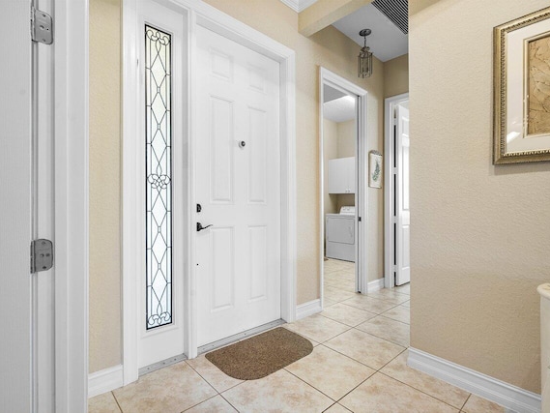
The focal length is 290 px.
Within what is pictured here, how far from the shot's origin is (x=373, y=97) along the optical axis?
11.7 feet

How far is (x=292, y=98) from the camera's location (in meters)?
2.58

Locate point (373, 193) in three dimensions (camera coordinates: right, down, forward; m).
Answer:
(1.18, -0.15, 3.57)

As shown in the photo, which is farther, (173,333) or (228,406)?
(173,333)

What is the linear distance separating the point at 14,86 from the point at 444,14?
2164 mm

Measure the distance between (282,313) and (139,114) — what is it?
1963 mm

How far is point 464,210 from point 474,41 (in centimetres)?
95

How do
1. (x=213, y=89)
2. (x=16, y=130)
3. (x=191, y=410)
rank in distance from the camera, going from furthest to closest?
(x=213, y=89), (x=191, y=410), (x=16, y=130)

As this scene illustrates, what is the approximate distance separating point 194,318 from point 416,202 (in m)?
1.65

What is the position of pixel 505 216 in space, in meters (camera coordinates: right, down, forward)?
(1.22, 0.05, 1.59)

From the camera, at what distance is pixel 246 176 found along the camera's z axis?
2.37 m

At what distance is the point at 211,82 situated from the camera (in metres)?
2.14

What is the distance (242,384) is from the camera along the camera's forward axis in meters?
1.69

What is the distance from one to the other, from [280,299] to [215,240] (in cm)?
89

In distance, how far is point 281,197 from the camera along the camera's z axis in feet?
8.56

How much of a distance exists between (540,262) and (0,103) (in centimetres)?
224

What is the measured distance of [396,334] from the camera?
2.41 meters

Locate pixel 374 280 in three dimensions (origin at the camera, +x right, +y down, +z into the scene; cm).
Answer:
(120, 90, 359)

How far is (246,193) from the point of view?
2373 mm

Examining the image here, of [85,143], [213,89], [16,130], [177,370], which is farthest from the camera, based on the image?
[213,89]

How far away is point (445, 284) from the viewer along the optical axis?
1796 millimetres

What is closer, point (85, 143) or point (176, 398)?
point (85, 143)

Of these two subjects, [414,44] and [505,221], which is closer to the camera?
[505,221]
